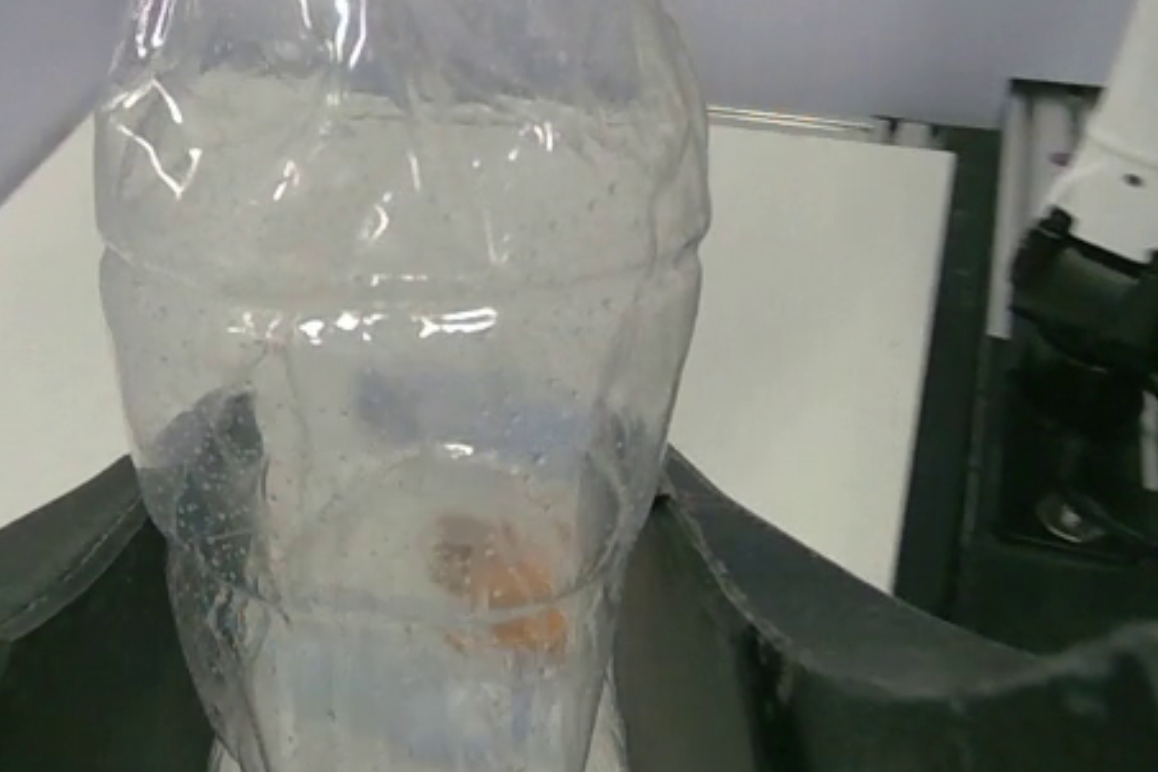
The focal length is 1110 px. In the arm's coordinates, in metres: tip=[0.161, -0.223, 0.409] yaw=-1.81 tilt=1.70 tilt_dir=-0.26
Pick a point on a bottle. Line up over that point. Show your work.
Bottle: pixel (405, 203)
Where the gripper would land: below the image
Gap right in the image ≈ 0.009 m
Gap up in the image ≈ -0.035 m (measured in the arm's xy plane; from this camera angle, the point appears above the landing spot)
Image right, in the arm's axes = (cos(yaw), sin(yaw)) = (cos(-1.81), sin(-1.81)) = (-0.237, -0.972)
Image up, in the arm's axes = (-sin(yaw), cos(yaw)) = (0.972, -0.237)
Move = gap right × image right + gap up × image up = 0.009 × (-0.237, -0.972) + (-0.035) × (0.972, -0.237) = (-0.036, 0.000) m
Goal = tip + move = (0.161, -0.223) + (-0.036, 0.000) = (0.125, -0.223) m
Length of the move = √((-0.036)² + 0.000²) = 0.036 m
Already lined up (within 0.02 m)? 0.036 ≥ 0.02, so no
